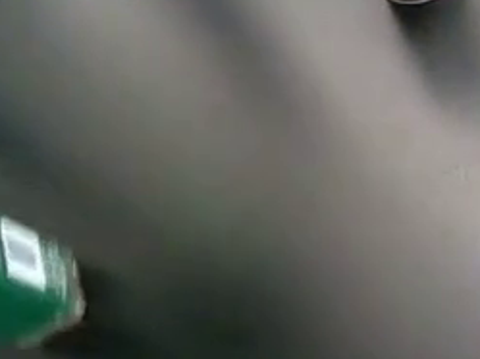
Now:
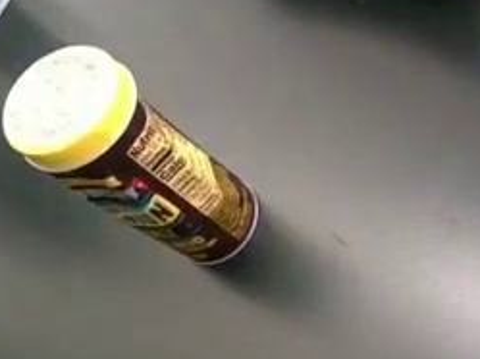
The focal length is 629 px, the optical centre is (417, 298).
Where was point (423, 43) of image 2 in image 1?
out of view
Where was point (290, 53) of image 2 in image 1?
out of view
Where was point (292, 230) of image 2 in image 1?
out of view
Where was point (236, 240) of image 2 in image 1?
out of view
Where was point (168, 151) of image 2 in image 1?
out of view
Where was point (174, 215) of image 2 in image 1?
out of view
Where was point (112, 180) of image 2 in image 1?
out of view
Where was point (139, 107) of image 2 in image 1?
out of view
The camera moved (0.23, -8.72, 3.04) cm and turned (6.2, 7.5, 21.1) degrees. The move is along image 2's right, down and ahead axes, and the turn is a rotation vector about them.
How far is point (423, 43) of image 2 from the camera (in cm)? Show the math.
Same point in image 1: out of view, so can't triangulate
Estimated depth ≈ 33.6 cm
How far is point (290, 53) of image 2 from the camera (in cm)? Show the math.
Same point in image 1: out of view, so can't triangulate
Estimated depth ≈ 36.1 cm
